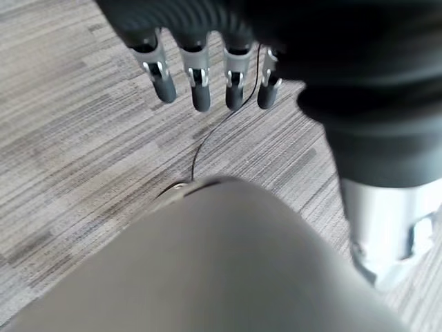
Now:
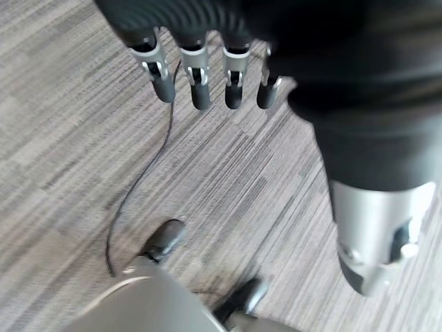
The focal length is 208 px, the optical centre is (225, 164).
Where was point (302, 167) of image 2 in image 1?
hidden
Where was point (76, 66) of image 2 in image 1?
hidden
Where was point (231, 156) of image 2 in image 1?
[291, 124]
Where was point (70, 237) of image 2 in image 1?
[164, 151]
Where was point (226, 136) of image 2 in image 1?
[289, 107]
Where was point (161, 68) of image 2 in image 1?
on the gripper
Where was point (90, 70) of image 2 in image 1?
hidden
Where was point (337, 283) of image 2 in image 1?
hidden
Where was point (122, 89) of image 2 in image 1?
[218, 53]
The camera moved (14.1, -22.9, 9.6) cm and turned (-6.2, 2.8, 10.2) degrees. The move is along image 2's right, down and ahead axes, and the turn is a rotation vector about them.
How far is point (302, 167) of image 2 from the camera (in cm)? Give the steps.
Same point in image 1: hidden, so can't triangulate
Depth by eye ≈ 69.0 cm
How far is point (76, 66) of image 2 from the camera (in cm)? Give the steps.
Same point in image 1: hidden, so can't triangulate
Depth by eye ≈ 51.3 cm
